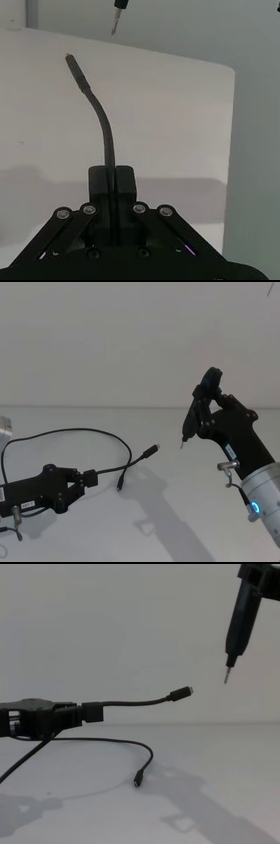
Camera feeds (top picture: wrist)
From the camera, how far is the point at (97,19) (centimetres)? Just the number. 82.0
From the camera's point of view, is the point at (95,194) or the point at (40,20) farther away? point at (40,20)
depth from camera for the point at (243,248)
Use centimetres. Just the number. 104.8
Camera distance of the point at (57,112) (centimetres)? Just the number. 48.4
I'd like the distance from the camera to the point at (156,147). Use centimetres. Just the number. 44.1
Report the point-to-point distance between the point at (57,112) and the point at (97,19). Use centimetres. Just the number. 41.7
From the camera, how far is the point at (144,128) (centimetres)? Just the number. 47.6
